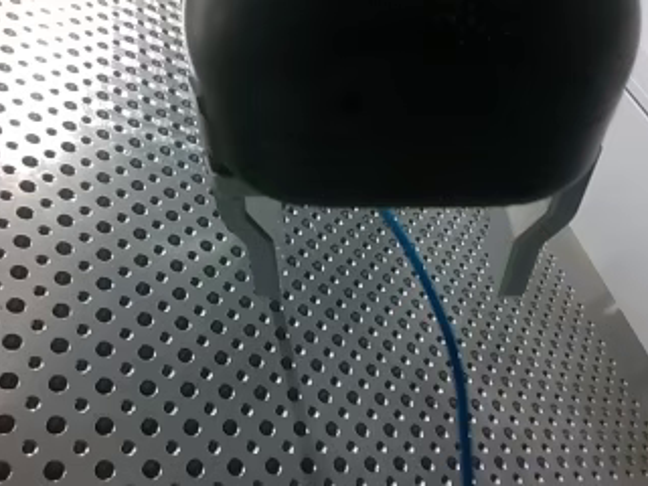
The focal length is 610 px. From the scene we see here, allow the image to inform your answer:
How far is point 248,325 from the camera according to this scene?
0.355 metres

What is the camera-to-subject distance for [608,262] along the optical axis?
112.7 centimetres

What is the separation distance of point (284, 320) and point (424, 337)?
11.1 cm

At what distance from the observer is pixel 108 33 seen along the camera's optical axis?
0.479 m

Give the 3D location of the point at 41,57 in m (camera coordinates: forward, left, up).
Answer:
(0.422, 0.188, 0.123)

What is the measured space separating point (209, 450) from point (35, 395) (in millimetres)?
82

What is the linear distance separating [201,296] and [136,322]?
0.143ft

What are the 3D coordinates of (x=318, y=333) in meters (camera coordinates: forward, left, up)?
(0.379, 0.003, -0.056)

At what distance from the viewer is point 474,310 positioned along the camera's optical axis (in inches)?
18.97

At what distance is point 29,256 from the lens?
31.5cm

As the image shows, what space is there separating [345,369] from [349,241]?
0.375 feet

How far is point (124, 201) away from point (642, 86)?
1.180 m

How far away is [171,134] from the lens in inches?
17.20

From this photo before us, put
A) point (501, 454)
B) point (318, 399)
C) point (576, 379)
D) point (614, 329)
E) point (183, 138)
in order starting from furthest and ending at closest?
point (614, 329)
point (576, 379)
point (183, 138)
point (501, 454)
point (318, 399)

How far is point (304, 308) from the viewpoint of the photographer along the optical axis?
0.389m

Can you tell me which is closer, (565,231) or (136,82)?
(136,82)

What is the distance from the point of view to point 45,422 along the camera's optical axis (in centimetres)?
26.4

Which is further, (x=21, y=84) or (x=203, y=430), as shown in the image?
(x=21, y=84)

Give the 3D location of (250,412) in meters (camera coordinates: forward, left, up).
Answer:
(0.318, 0.038, -0.088)

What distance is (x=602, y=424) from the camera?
46.9 centimetres

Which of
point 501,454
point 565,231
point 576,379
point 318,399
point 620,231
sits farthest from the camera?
point 620,231

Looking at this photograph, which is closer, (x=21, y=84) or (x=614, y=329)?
(x=21, y=84)

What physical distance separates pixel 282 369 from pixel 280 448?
48 millimetres
